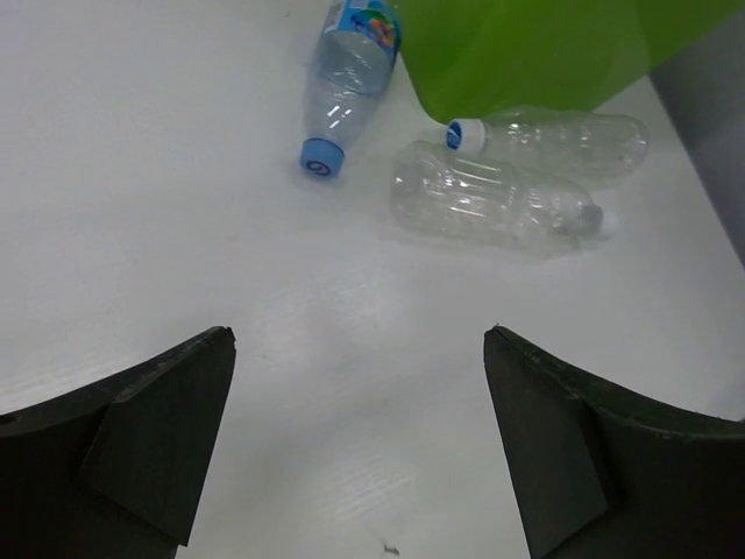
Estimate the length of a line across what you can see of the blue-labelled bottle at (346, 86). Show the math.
True span ≈ 6.0 cm
Endpoints: (308, 75), (380, 97)
Span in pixels = √((380 − 308)² + (97 − 75)²) = 75 px
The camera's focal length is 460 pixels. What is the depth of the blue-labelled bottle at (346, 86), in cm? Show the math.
Distance = focal length × true span / span in pixels = 460 × 6.0 / 75 = 36.8 cm
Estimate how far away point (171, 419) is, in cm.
10.7
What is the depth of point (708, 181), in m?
0.594
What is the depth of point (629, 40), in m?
0.358
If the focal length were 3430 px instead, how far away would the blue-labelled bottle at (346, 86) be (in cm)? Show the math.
Distance = focal length × true span / span in pixels = 3430 × 6.0 / 75 = 274.4 cm
